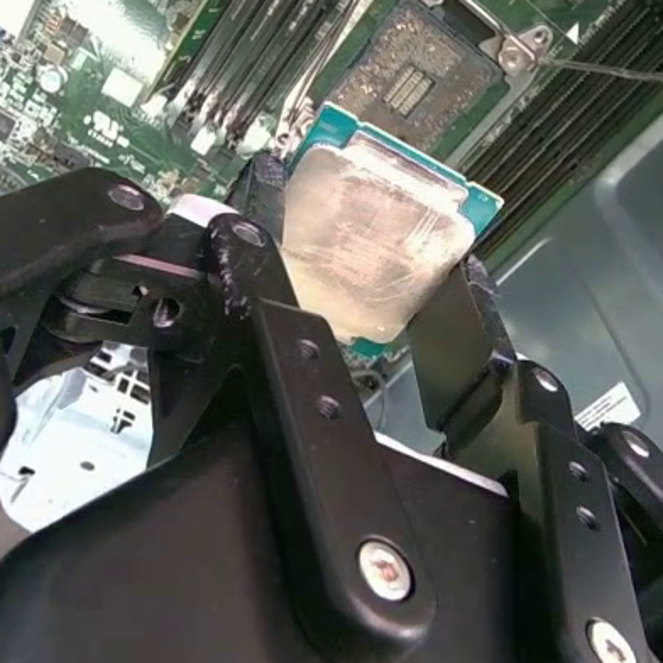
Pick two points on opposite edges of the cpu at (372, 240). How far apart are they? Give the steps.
Physical size ≈ 4.0 cm
Endpoints: (285, 190), (440, 280)
Apparent size = √((440 - 285)² + (280 - 190)²) = 179 px
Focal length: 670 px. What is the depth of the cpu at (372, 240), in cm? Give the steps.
Depth = focal length · physical size / apparent size = 670 · 4.0 / 179 = 15.0 cm
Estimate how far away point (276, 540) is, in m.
0.067
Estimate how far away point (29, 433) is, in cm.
28.9
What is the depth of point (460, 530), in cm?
8.1
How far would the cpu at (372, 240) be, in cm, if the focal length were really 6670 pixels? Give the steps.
Depth = focal length · physical size / apparent size = 6670 · 4.0 / 179 = 149.1 cm
